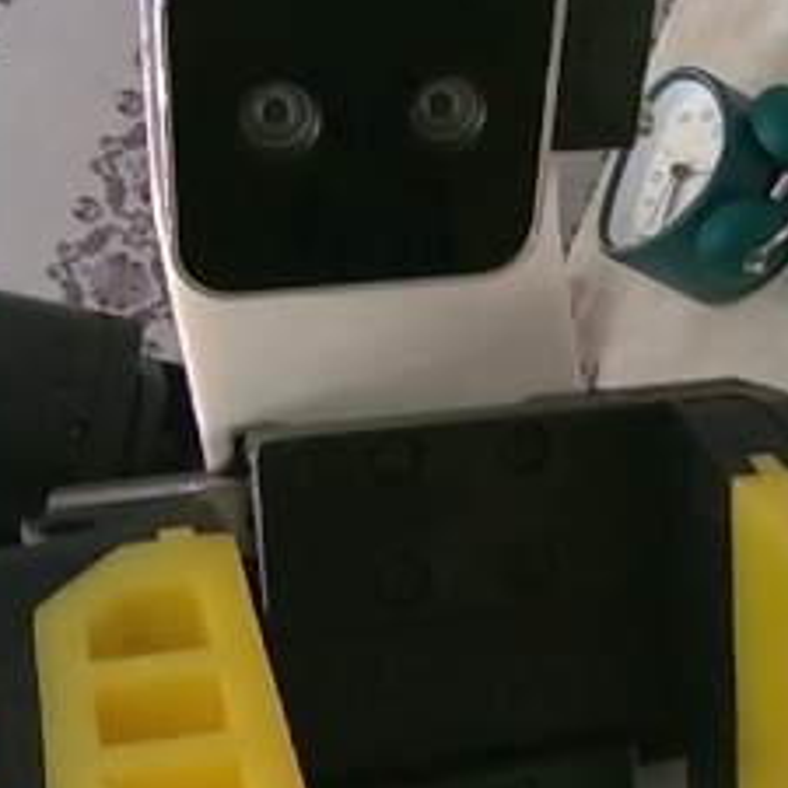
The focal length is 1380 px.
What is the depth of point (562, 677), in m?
0.174
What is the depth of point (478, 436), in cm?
16.3
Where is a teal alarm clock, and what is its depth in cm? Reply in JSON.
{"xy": [712, 201], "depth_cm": 52.9}
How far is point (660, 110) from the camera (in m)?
0.585
